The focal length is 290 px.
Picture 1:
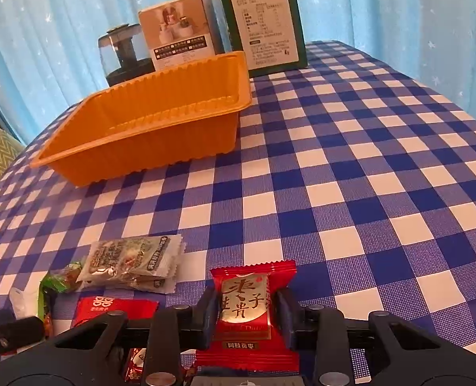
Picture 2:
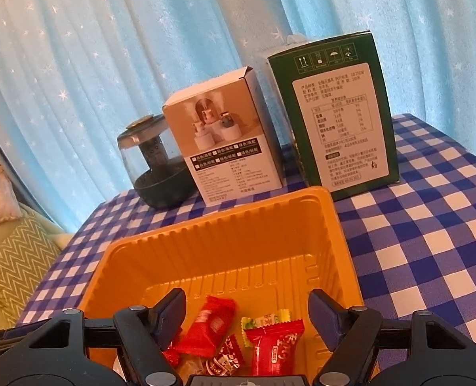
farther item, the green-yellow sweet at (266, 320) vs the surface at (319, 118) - The surface at (319, 118).
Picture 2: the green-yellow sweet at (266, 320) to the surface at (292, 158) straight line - 0.337 metres.
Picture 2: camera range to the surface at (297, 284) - 0.283 metres.
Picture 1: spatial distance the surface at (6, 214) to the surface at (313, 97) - 0.495 metres.
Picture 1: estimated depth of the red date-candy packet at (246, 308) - 0.123 metres.
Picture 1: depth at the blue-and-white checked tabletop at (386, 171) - 0.246 metres.
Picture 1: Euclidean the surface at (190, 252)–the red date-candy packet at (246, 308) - 0.111 metres.
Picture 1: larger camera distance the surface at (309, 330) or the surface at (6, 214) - The surface at (6, 214).
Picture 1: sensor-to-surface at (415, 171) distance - 0.239 metres.
